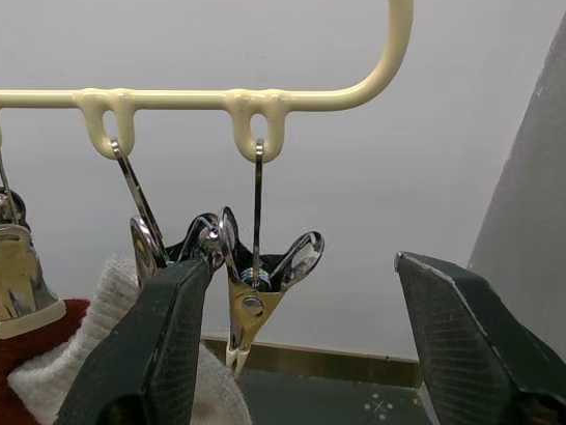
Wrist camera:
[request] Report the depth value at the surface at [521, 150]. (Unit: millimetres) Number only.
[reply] 695
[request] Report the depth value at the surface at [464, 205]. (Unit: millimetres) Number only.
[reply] 766
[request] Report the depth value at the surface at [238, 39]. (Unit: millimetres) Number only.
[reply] 672
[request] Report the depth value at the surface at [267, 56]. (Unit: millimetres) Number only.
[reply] 679
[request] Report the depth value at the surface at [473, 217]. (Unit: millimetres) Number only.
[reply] 773
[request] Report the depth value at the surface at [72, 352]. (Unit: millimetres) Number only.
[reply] 125
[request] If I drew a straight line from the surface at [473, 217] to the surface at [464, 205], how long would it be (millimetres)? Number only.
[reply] 29
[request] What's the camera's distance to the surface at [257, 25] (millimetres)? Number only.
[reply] 660
